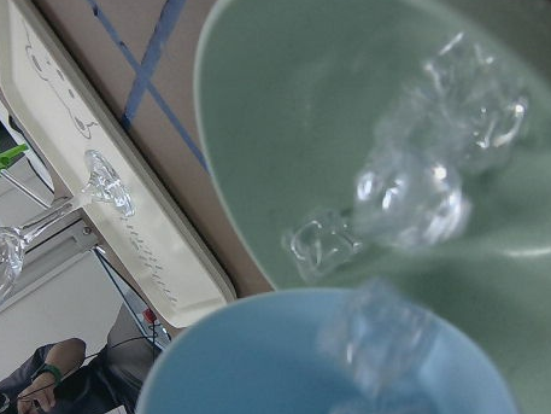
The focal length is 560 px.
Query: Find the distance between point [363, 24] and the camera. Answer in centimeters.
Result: 16.2cm
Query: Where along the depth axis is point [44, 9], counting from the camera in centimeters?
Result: 39.7cm
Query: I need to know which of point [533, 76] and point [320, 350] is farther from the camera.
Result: point [320, 350]
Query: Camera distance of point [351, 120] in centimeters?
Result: 19.4cm
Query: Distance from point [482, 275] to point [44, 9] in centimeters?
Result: 35.5cm
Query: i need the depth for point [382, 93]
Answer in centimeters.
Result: 18.3cm
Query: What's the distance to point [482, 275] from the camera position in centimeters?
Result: 18.4cm
